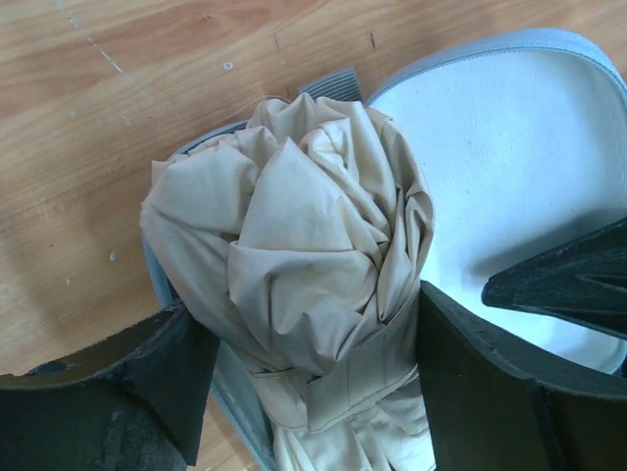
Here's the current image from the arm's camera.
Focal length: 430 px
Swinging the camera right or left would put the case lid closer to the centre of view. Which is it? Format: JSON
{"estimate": "right"}
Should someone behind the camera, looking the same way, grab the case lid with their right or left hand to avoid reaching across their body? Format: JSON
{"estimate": "right"}
